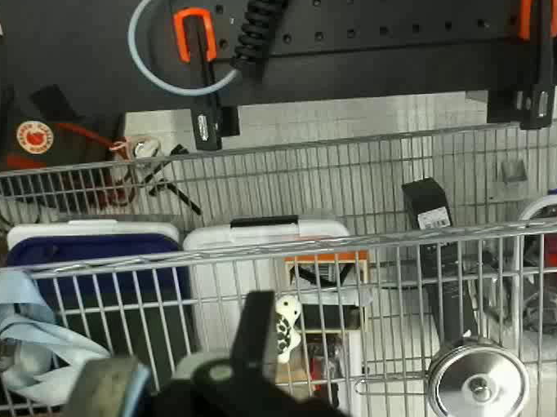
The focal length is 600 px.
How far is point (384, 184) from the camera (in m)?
1.28
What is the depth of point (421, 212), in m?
1.11
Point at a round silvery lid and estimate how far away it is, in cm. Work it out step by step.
Pixel: (477, 387)
Edges: (432, 407), (521, 363)
Apparent size = √((521 - 432)² + (407 - 363)²) = 99 px
True size ≈ 10.1 cm
Distance from the camera = focal length × true size / apparent size = 600 × 10.1 / 99 = 61.2 cm
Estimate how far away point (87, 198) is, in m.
1.28
